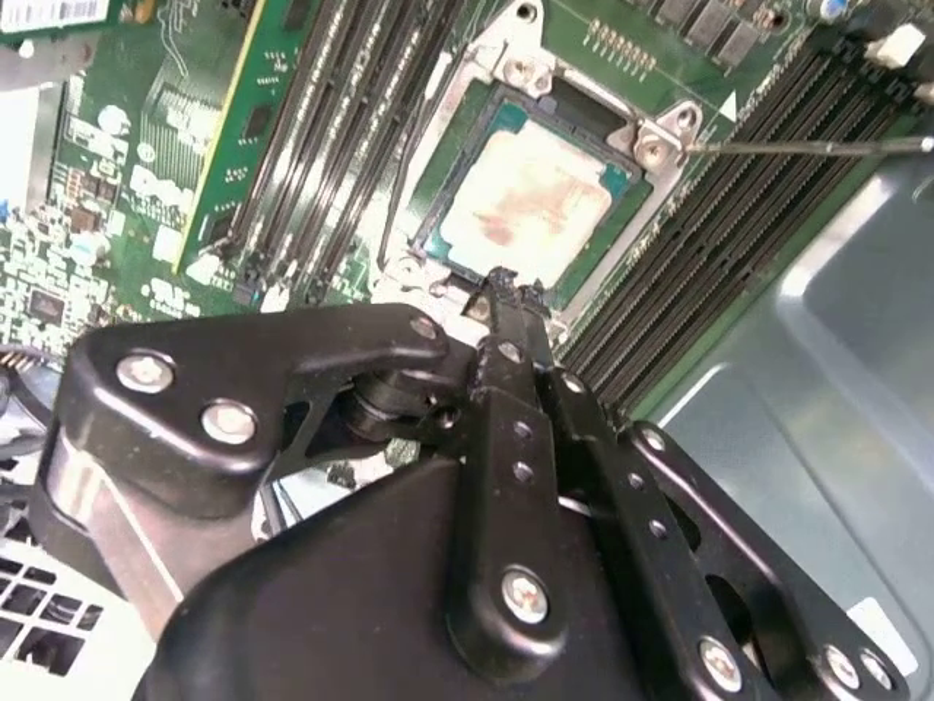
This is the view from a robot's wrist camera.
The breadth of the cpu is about 43 millimetres.
